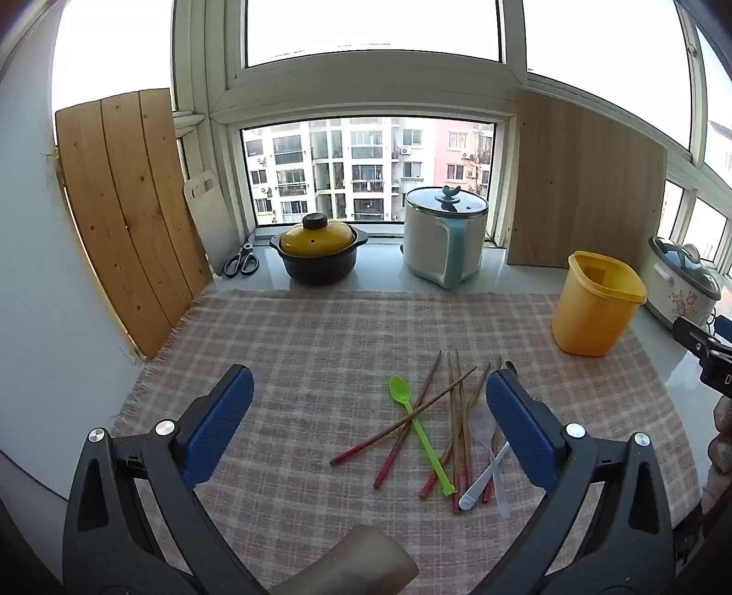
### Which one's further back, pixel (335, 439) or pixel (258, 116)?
pixel (258, 116)

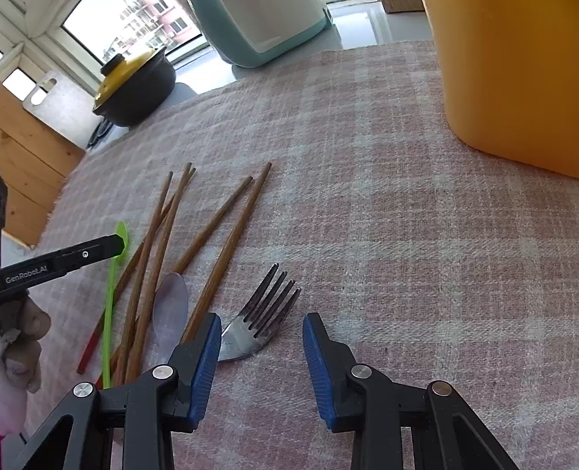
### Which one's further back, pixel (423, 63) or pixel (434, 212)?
pixel (423, 63)

